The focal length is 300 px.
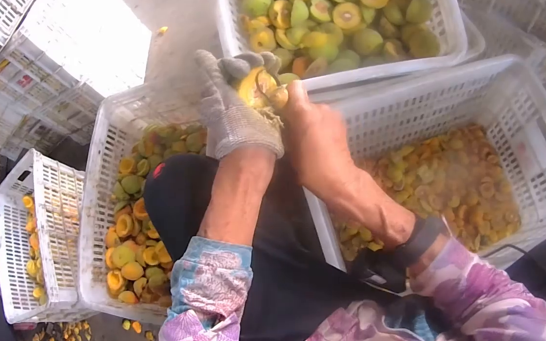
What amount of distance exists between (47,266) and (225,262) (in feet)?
2.034

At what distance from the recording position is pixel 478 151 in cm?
60.7

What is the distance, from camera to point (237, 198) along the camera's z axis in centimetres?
28.8

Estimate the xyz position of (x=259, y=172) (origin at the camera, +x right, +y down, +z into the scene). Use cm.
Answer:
(-1.3, 0.2, 29.5)

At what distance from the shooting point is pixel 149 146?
70.9cm

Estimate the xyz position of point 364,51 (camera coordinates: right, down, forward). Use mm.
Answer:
(146, -194, 442)

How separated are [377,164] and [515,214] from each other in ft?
1.245

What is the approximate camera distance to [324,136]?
0.978 ft

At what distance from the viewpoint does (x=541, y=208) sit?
0.451 m

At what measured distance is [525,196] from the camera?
51.0 cm

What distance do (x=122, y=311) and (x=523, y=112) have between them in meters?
0.957

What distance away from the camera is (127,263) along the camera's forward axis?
57.9cm

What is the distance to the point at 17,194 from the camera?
0.787m

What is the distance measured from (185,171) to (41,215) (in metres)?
0.632

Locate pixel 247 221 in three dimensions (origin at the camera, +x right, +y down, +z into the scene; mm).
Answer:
(-26, 51, 296)

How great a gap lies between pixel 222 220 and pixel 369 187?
0.502 feet

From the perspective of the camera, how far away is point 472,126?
62.9 centimetres
